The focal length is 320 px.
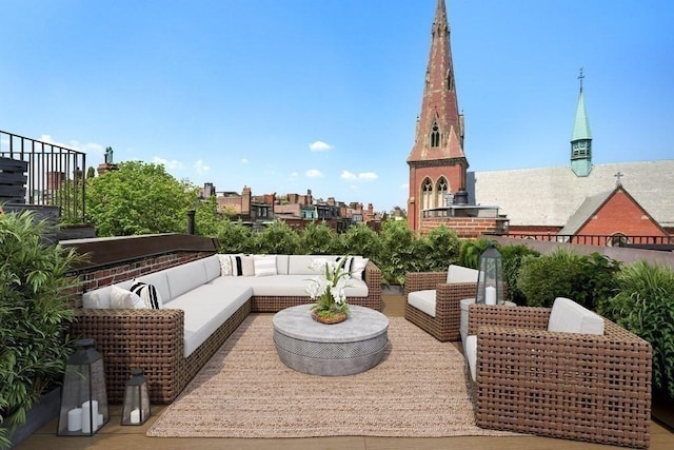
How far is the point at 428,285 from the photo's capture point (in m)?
5.12

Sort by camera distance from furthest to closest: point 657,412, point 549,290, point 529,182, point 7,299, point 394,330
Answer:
point 529,182 > point 394,330 > point 549,290 > point 657,412 > point 7,299

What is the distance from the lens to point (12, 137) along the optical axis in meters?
3.97

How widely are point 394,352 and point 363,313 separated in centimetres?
56

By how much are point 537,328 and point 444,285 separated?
4.35 ft

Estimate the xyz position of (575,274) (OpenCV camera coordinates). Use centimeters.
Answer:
(261, 54, 351)

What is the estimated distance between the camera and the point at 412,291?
5.08m

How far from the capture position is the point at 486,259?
139 inches

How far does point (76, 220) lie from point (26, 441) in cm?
411

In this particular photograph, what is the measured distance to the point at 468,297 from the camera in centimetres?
413

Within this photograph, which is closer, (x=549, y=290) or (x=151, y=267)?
(x=549, y=290)

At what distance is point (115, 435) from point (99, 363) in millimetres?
496

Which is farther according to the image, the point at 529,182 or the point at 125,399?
the point at 529,182

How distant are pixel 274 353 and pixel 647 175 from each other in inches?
1132

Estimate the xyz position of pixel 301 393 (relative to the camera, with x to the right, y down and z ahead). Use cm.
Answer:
(-30, 143, 274)

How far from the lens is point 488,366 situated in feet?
7.39

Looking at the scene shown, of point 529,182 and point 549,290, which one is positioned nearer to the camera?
point 549,290

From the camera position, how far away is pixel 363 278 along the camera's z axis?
5719 millimetres

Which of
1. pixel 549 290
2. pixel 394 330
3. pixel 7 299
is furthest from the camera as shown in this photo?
pixel 394 330

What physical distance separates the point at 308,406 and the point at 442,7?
30339mm

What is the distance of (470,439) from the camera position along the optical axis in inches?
85.0

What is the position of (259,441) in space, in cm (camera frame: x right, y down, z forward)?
(-51, 142, 211)

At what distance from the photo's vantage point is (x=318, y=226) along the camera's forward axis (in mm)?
7527
